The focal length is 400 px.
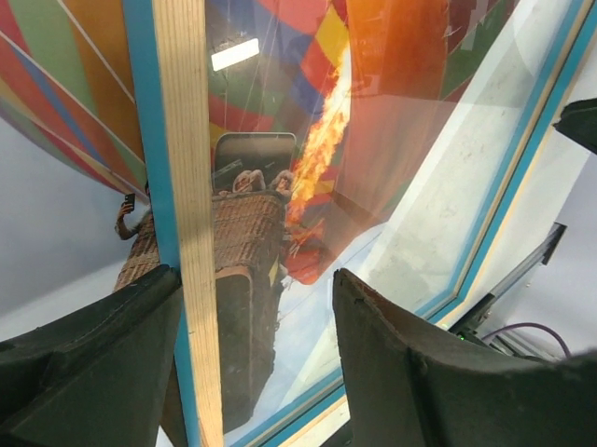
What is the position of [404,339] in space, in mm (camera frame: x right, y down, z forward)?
(21, 23, 82)

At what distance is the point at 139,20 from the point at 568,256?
2.672ft

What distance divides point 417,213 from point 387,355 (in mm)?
233

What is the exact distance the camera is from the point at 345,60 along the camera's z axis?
0.567 feet

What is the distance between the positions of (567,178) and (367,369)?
58.0cm

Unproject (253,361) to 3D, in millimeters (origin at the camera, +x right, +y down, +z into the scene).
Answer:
(-29, 86, 249)

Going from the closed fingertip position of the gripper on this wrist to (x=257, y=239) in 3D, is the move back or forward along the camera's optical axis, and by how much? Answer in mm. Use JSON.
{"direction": "forward", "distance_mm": 44}

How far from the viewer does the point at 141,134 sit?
0.126 metres

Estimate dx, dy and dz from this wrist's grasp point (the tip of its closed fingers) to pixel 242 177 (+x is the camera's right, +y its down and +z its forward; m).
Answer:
(-0.007, -0.038, 0.018)

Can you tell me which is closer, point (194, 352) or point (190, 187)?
point (190, 187)

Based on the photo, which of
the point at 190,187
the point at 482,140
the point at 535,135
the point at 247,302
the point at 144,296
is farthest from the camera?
the point at 535,135

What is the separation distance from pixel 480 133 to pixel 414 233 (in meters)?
0.087

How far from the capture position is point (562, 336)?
81.5 centimetres

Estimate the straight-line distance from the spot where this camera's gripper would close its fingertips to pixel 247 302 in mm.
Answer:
70

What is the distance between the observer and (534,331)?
0.775 meters

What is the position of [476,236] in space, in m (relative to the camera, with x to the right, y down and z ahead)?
(0.178, 0.013, 0.418)

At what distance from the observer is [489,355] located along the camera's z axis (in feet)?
0.238

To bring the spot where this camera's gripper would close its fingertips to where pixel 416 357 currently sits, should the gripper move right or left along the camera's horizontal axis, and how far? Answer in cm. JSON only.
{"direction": "right", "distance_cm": 3.6}

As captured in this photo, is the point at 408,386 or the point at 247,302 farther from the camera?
the point at 247,302

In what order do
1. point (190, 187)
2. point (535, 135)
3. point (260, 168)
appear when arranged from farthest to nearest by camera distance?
point (535, 135), point (260, 168), point (190, 187)

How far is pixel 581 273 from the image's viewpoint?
72.7 cm

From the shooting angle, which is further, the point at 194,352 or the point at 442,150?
the point at 442,150

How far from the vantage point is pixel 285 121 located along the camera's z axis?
167mm

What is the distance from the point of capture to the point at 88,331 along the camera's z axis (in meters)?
0.081

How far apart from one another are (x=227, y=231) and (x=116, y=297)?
0.076 metres

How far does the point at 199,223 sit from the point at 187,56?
5.7 centimetres

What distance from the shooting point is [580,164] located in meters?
0.568
